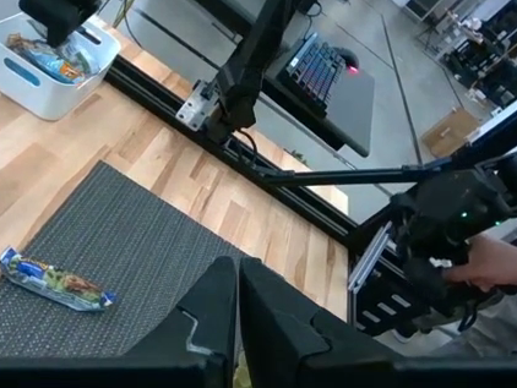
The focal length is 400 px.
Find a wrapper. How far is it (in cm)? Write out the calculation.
Location: (38, 276)
Edges: (48, 298), (61, 269)
Apparent size = √((61 - 48)² + (298 - 269)²) = 32 px
True size ≈ 3.5 cm
Distance = focal length × true size / apparent size = 400 × 3.5 / 32 = 43.8 cm
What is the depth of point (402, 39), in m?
5.163
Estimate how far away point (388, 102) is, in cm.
416.5
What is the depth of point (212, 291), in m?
0.082
